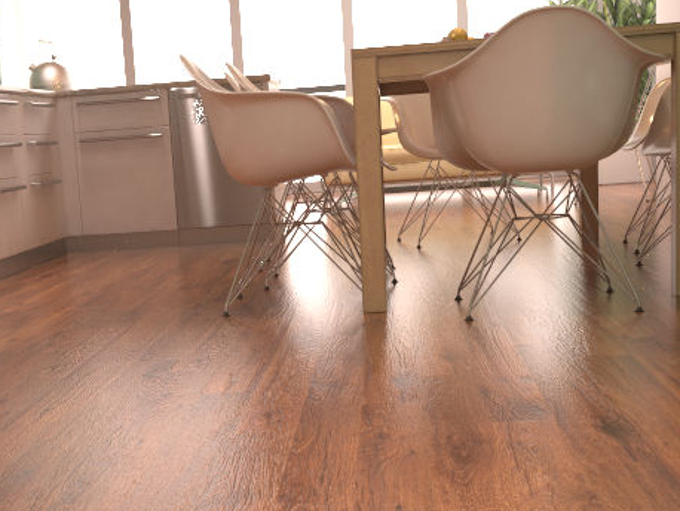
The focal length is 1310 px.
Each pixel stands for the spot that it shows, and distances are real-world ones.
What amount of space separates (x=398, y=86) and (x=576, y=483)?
13.6 ft

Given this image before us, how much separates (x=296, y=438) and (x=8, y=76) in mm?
7080

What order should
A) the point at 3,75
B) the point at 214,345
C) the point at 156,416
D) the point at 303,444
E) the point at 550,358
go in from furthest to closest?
the point at 3,75 → the point at 214,345 → the point at 550,358 → the point at 156,416 → the point at 303,444

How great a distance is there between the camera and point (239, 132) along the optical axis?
429 centimetres

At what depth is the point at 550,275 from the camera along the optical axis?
491 cm

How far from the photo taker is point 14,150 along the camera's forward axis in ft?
21.1

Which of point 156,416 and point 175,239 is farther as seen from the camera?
point 175,239

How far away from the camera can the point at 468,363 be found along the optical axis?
321 cm

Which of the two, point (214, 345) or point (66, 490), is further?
point (214, 345)

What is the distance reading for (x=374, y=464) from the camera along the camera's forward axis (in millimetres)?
2272

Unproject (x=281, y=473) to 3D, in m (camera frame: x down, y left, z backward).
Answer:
(0.37, 0.10, -2.24)

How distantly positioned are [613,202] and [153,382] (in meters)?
5.91

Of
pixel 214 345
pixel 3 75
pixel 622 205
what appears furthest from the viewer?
pixel 3 75

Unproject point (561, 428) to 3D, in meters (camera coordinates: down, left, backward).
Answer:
(0.32, -0.41, -2.48)

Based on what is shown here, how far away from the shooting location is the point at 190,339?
384 cm

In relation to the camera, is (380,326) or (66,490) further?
(380,326)

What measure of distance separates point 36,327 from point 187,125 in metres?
3.16

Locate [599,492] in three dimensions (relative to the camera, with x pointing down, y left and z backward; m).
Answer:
(0.36, -0.40, -2.04)

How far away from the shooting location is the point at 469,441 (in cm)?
240

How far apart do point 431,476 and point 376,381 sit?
869mm

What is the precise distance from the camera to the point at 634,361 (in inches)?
123

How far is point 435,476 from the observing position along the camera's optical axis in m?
2.18

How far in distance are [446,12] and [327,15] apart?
106cm
